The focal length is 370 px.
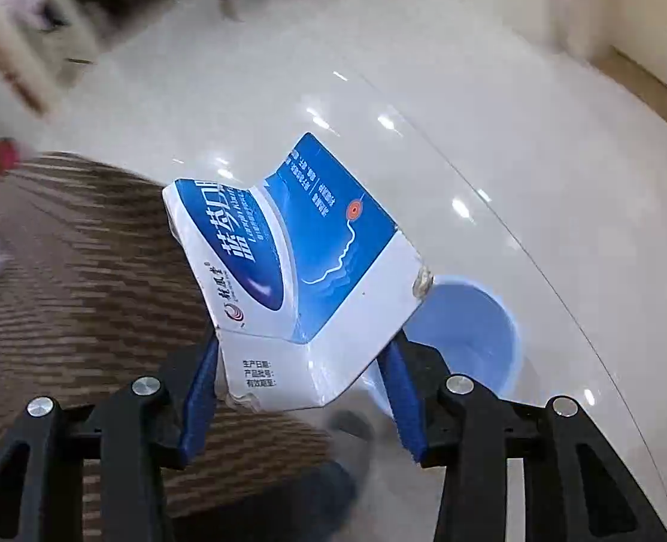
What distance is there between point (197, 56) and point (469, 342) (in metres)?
2.237

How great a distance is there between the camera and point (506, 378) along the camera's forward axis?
0.491 meters

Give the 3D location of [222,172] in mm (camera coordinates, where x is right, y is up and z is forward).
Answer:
(-400, 351, 1262)

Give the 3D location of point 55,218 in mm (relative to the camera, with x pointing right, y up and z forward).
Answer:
(-211, 34, 223)

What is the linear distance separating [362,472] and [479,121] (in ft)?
3.384

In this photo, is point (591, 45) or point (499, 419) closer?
point (499, 419)

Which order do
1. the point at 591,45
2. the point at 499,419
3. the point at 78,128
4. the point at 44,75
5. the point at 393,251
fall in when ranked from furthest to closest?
the point at 44,75 → the point at 78,128 → the point at 591,45 → the point at 393,251 → the point at 499,419

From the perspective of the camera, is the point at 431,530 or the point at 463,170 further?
the point at 463,170

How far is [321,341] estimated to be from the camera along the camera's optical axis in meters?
0.121

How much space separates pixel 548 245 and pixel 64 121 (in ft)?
10.838

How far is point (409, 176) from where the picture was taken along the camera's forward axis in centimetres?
101.6

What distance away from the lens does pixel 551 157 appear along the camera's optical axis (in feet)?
2.974

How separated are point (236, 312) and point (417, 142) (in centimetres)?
107.6

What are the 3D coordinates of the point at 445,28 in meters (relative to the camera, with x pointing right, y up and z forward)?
(0.530, 1.060, 1.346)

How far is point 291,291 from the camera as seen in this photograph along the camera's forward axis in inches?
5.17

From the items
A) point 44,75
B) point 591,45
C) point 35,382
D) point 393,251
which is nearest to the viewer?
point 393,251

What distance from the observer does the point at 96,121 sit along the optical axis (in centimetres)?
197.1

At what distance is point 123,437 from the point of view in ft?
0.208

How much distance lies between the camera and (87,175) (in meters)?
0.252

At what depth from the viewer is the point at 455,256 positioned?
86.5 centimetres

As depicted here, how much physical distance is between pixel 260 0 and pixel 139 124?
56.19 inches

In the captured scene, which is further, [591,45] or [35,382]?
[591,45]

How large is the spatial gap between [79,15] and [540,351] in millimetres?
4754
